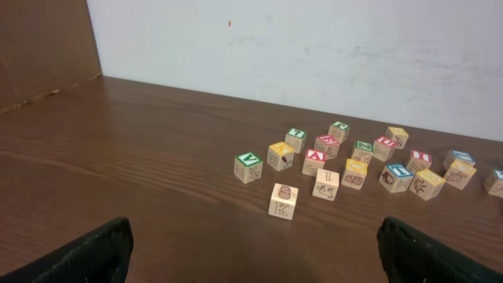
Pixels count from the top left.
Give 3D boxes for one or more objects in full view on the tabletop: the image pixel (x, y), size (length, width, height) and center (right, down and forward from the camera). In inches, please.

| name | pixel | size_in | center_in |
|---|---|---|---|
| wooden alphabet block | [283, 199] | [1.2, 1.1, 1.2] | [1.6, 3.0, 12.6] |

